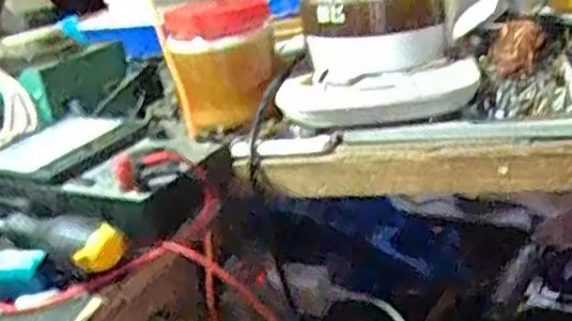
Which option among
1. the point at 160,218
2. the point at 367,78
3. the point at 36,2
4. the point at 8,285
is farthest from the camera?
the point at 36,2

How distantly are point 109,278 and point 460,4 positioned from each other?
1.410 feet

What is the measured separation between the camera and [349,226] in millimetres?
873

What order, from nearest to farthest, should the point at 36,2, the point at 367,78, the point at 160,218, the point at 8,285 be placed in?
the point at 8,285
the point at 160,218
the point at 367,78
the point at 36,2

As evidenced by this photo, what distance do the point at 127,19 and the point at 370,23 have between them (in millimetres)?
363

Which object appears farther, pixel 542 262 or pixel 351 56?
pixel 542 262

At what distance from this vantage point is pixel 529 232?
88.0 centimetres

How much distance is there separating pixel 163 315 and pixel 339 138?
0.632 ft

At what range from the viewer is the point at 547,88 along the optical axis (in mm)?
558

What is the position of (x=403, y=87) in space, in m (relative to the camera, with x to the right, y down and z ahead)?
(0.095, -0.059, 0.574)

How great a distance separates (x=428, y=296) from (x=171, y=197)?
44.6 cm

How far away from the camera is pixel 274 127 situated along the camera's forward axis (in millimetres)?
601

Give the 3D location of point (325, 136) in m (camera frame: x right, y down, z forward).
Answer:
(0.032, -0.019, 0.572)

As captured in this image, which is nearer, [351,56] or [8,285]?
[8,285]

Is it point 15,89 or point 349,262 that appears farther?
point 349,262

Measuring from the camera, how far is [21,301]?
17.91 inches

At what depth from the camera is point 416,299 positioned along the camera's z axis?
0.860m

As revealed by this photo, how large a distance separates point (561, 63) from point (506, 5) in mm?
88

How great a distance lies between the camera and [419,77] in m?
0.579

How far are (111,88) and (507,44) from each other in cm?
38.2

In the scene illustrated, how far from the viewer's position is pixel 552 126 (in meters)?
0.513

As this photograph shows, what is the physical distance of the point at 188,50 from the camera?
2.018ft

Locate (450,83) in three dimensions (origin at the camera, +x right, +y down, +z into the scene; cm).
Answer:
(12.9, -6.0, 55.7)
